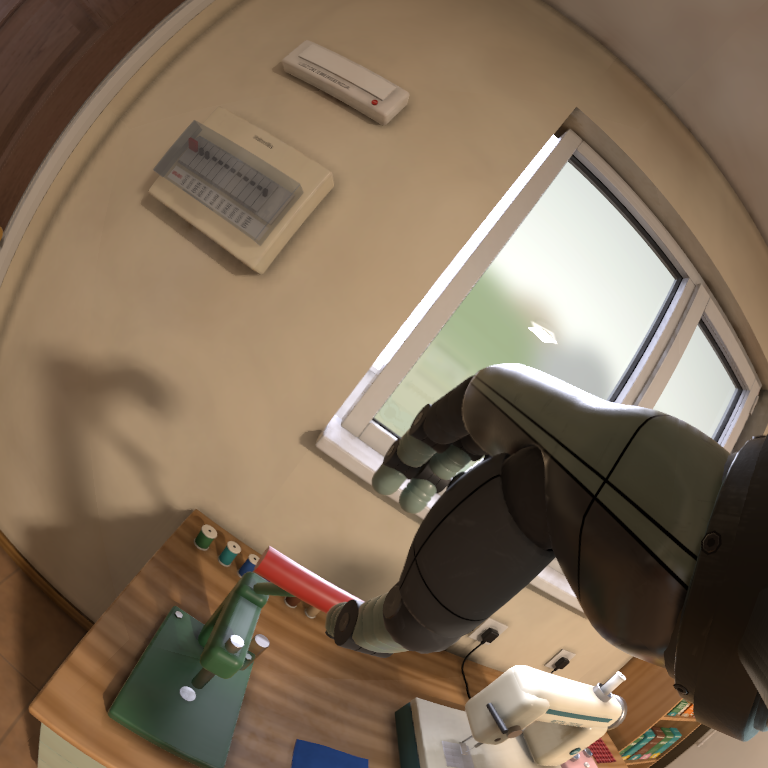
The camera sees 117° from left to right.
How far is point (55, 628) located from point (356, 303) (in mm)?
1392

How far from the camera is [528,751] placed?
0.492 meters

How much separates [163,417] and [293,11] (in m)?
1.093

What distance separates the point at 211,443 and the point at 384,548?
45.4 centimetres

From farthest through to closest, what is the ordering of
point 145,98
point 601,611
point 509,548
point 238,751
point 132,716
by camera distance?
1. point 145,98
2. point 238,751
3. point 132,716
4. point 509,548
5. point 601,611

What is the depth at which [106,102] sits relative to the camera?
555mm

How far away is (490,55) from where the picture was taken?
0.674m

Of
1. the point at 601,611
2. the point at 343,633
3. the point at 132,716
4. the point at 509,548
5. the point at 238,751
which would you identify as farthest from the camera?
the point at 238,751

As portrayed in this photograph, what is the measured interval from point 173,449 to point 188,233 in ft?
1.573

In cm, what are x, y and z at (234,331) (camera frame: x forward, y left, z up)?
(72.9, 30.8, 10.8)

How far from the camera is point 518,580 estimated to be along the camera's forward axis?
0.084m

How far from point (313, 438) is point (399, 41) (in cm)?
98.2

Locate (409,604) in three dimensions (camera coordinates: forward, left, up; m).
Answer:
(0.097, -0.007, -0.064)

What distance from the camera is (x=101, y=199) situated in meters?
0.663

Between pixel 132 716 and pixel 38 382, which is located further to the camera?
pixel 38 382

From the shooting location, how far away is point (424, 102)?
2.255ft

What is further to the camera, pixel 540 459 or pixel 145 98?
pixel 145 98

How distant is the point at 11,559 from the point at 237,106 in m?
1.582

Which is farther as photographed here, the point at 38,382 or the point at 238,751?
the point at 38,382

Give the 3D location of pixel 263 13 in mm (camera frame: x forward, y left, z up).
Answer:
(619, 321, 988)

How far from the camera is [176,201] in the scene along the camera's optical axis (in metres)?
0.614

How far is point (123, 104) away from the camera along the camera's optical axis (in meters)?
0.607

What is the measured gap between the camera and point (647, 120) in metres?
0.712
